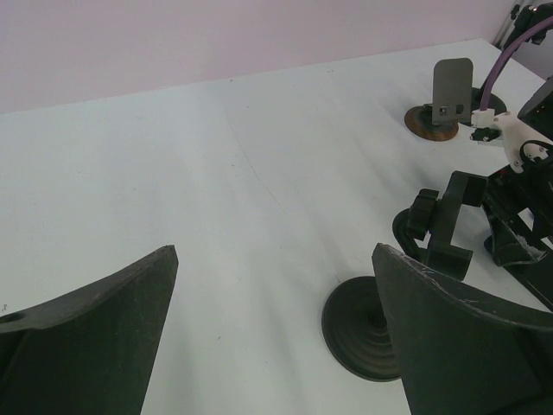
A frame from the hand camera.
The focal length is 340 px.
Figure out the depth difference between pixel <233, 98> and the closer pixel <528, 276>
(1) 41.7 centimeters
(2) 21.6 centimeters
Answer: 2
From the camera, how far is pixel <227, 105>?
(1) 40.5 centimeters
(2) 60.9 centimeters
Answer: 2
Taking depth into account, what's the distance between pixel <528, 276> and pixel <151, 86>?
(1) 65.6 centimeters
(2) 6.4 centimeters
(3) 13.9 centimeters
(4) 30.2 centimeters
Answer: 1
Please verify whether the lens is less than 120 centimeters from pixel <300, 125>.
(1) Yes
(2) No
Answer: 1
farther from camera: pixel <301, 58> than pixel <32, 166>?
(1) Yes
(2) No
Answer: 1
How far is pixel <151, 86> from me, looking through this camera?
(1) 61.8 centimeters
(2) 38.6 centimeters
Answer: 1
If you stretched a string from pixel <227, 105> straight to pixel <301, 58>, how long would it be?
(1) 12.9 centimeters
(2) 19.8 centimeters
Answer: 2
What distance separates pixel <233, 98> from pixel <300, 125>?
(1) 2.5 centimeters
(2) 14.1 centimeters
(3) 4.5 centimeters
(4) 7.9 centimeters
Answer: 2
